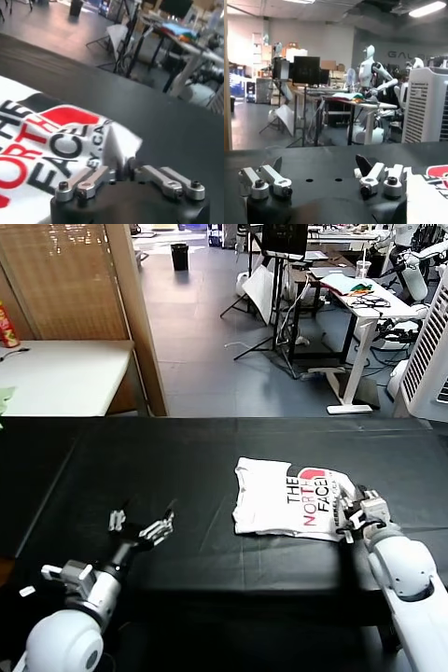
The camera sees the spot at column 341, row 141 at a depth of 3.26 m.
From the look of it, the spot at column 380, row 54 is 7.47 m from the camera.
Taking depth into account, the spot at column 283, row 25 and the spot at column 380, row 54 are 3.58 m apart.
The camera sees the spot at column 447, row 28 at a depth of 6.99 m.
Measured point to point, the spot at column 358, row 54 and the spot at column 386, row 94 are 4.81 m apart.
Measured point to point, the spot at column 447, row 28 and the spot at column 241, row 122 are 7.01 m apart.
The camera is separated from the spot at column 358, row 54 by 7.45 m.
